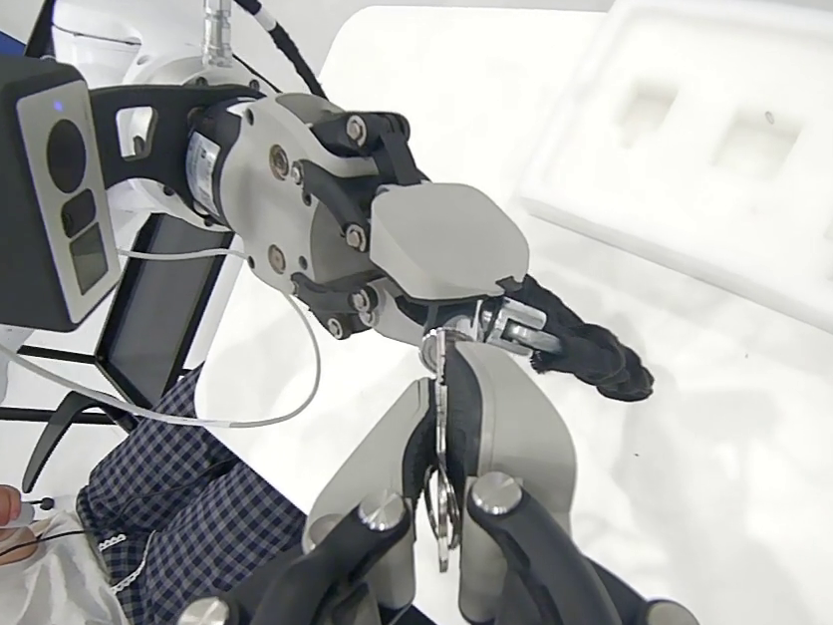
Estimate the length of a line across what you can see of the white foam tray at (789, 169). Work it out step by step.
Physical size: about 21.4 cm
Opposite edges: (721, 288), (817, 13)
Size in pixels = sqrt((817 - 721)^2 + (288 - 13)^2) = 291 px
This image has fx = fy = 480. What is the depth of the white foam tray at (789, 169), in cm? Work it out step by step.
Distance = focal length * physical size / size in pixels = 480 * 21.4 / 291 = 35.3 cm
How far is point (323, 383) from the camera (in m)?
0.563
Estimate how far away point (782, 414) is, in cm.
34.8
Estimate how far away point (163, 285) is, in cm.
111.4
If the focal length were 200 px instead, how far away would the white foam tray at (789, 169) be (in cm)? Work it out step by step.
Distance = focal length * physical size / size in pixels = 200 * 21.4 / 291 = 14.7 cm
